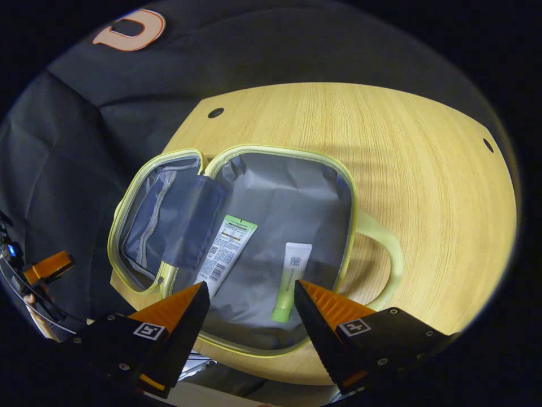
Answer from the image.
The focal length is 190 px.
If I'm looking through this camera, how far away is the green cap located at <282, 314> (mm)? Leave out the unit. 195
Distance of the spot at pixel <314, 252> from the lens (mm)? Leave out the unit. 231
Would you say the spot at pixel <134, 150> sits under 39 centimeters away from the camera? no
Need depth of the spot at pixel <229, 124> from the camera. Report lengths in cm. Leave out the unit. 42.8
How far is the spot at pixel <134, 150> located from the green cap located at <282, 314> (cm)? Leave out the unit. 82.0
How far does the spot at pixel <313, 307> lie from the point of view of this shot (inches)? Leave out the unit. 4.0
